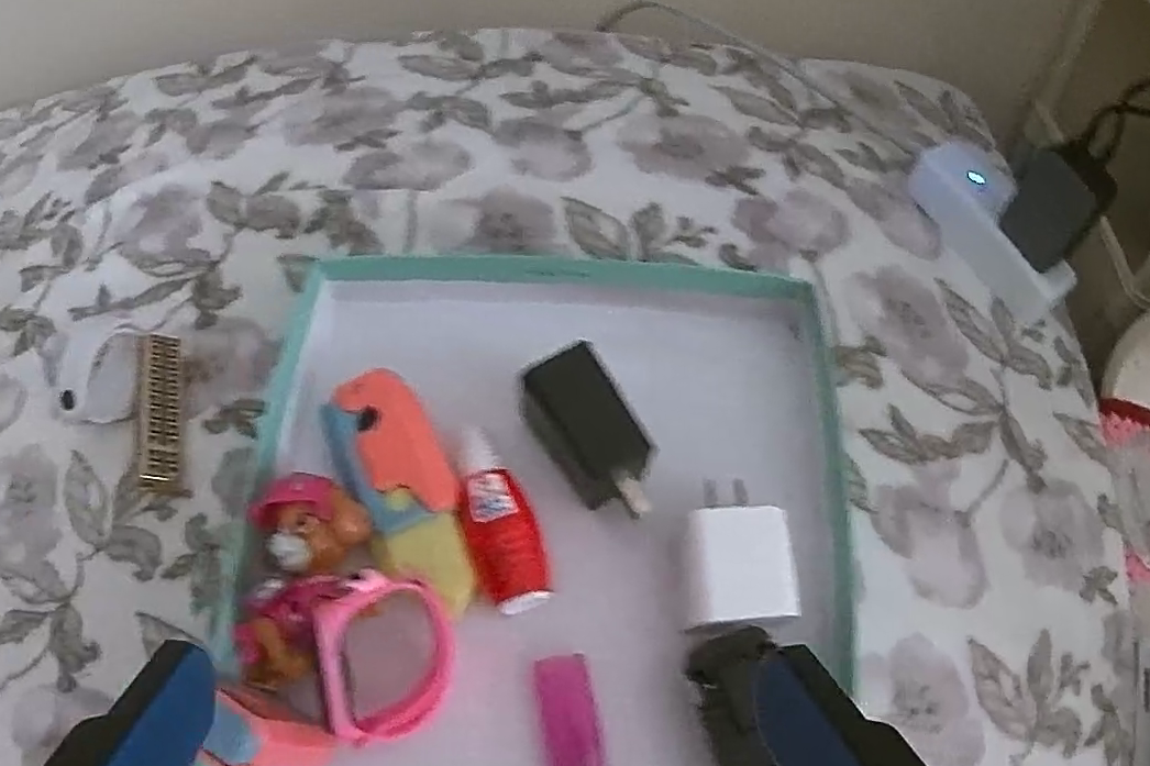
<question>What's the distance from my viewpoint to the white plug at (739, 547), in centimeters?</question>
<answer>22.9</answer>
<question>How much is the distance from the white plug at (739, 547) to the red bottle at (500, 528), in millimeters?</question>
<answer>88</answer>
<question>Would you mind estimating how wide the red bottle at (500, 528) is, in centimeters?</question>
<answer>2.7</answer>
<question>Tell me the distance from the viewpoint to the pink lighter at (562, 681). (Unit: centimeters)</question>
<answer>23.4</answer>
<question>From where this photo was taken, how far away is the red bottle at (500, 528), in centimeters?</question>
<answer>24.9</answer>
